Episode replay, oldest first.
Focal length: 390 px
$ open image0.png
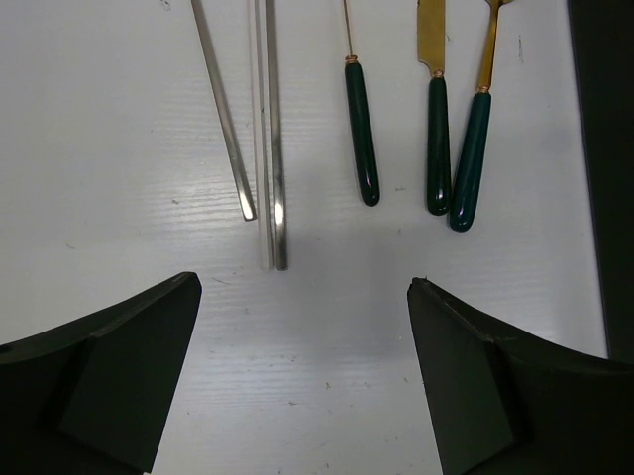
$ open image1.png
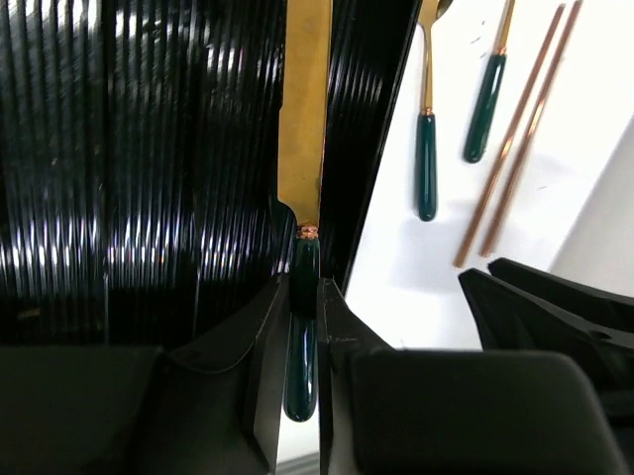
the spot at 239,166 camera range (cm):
21.3
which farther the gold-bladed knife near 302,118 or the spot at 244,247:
spot at 244,247
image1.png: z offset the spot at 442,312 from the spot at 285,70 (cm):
27.4
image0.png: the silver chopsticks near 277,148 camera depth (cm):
23.6
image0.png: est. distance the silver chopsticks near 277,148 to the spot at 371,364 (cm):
15.0
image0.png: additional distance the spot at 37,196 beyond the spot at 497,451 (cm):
15.8
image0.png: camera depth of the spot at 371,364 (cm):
25.3
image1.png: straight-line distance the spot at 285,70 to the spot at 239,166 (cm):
9.2
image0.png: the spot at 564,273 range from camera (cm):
25.2
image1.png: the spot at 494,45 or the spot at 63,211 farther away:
spot at 494,45
